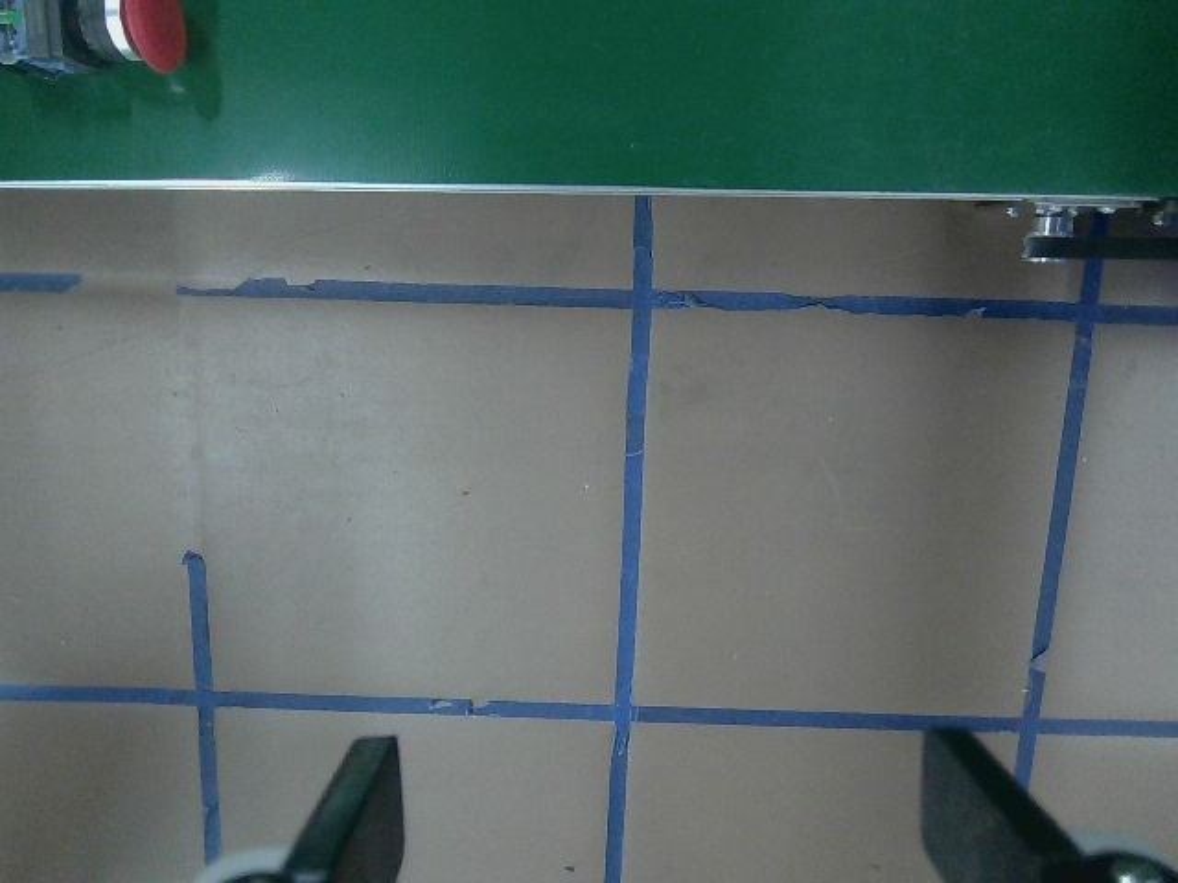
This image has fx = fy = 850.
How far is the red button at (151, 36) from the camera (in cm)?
34.3
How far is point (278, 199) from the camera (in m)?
0.45
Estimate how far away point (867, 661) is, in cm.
49.2
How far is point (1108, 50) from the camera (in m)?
0.36
